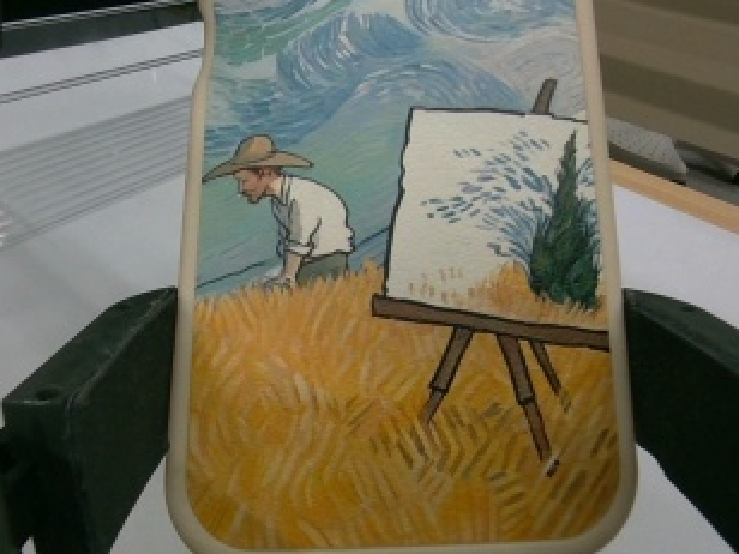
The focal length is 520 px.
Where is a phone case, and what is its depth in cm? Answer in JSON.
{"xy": [401, 428], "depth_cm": 8.1}
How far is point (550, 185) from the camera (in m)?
0.09
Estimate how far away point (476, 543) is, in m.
0.08
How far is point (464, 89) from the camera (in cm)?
9.2
